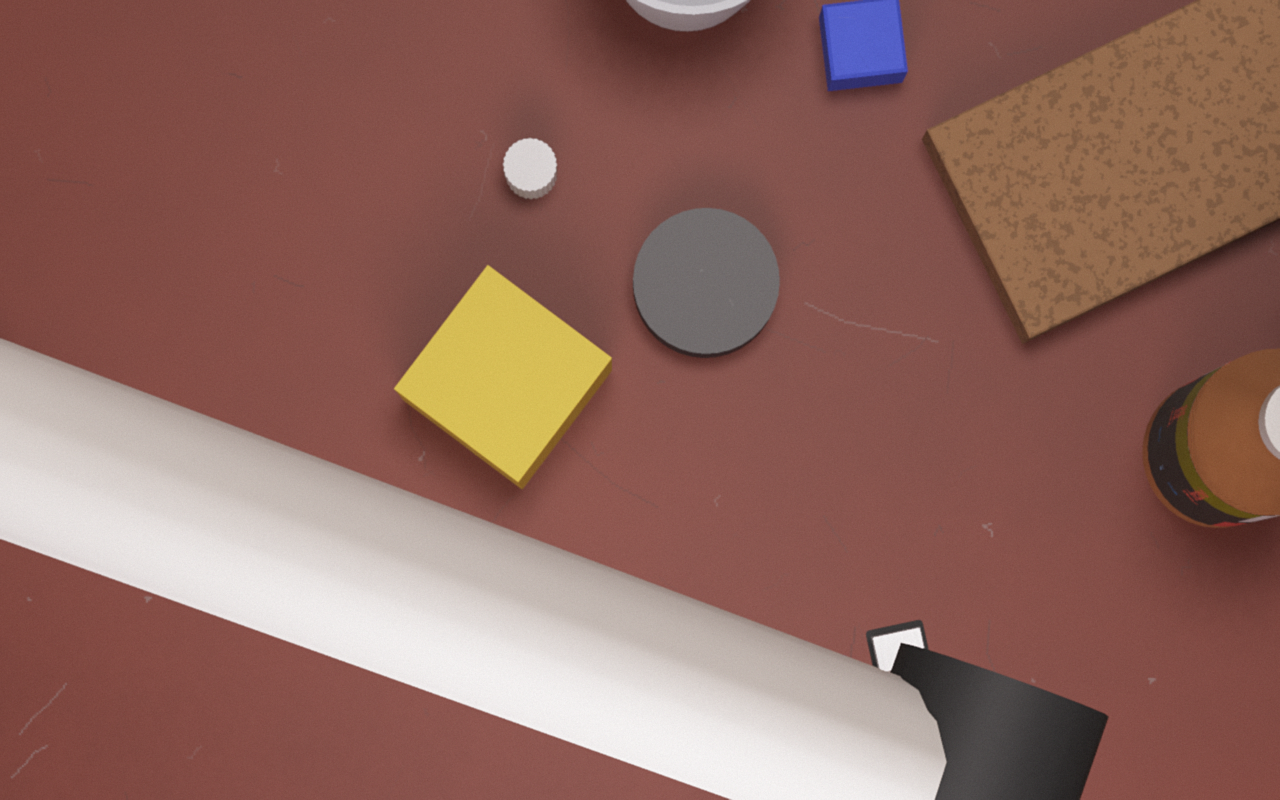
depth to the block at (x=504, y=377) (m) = 1.37
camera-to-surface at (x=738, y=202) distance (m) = 1.44
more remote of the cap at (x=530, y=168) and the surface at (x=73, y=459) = cap at (x=530, y=168)
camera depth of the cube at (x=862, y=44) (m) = 1.41
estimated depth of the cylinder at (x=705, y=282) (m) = 1.42
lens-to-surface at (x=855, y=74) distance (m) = 1.41
